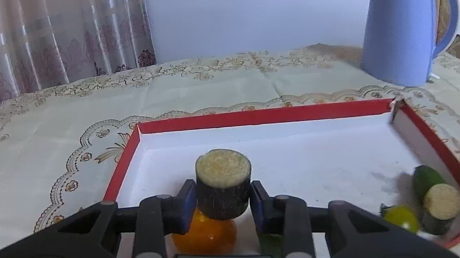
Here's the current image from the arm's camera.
**Question:** What width must the gripper clear to close on the dark sugarcane chunk near column 223, row 171? Report lengths in centimeters.
**Answer:** 2.9 centimeters

**Question:** depth from camera for the green fruit near column 398, row 215
Report lengths in centimeters.
**Answer:** 14.3 centimeters

**Question:** Check the length of the dark sugarcane chunk near column 223, row 171. Report lengths in centimeters.
**Answer:** 4.3 centimeters

**Question:** Depth of the dark sugarcane chunk near column 223, row 171 from the viewer? Report lengths in centimeters.
**Answer:** 14.0 centimeters

**Question:** What's the camera depth reading for the glossy orange near column 209, row 236? Report lengths in centimeters.
**Answer:** 15.3 centimeters

